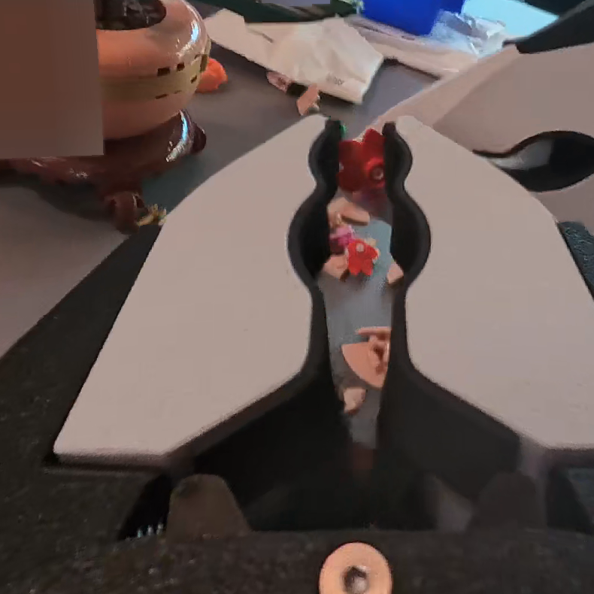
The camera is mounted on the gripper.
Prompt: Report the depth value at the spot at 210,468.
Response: Roughly 71 millimeters from the viewpoint.

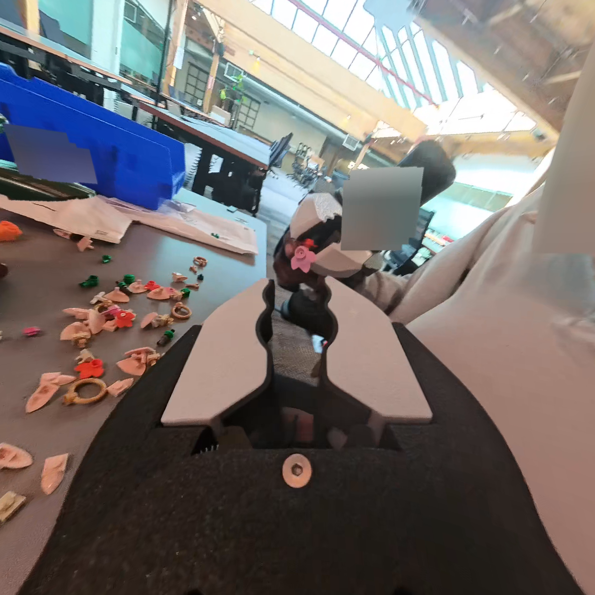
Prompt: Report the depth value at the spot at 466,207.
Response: Roughly 4684 millimeters from the viewpoint.

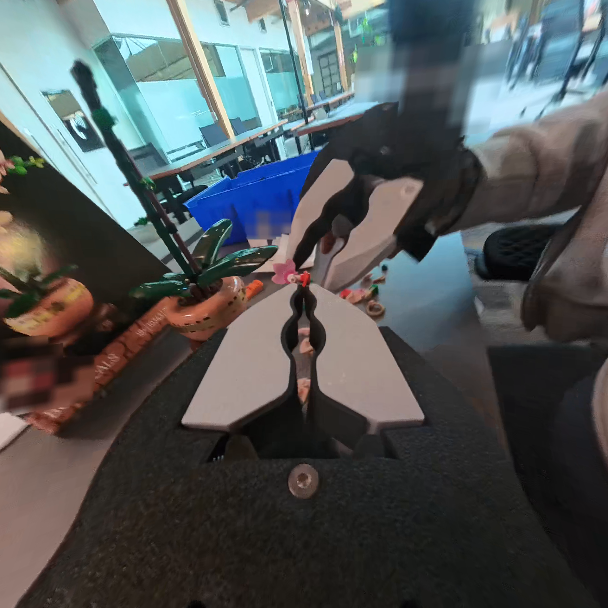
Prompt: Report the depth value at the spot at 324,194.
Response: Roughly 175 millimeters from the viewpoint.

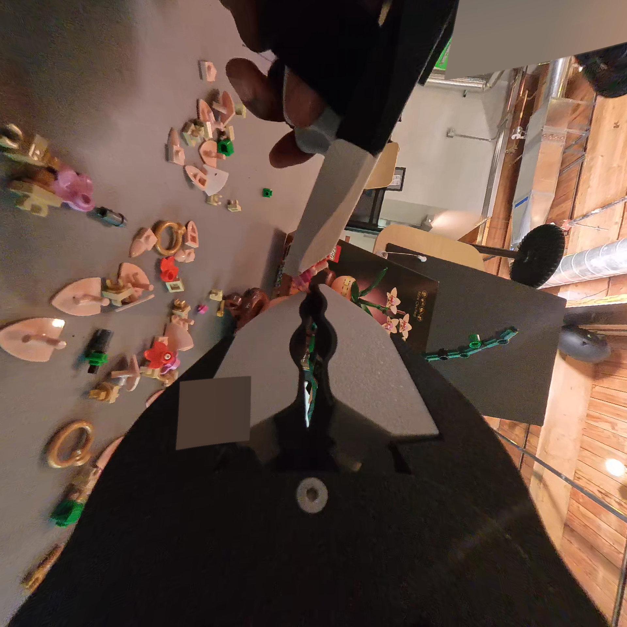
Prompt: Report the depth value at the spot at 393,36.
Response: Roughly 70 millimeters from the viewpoint.

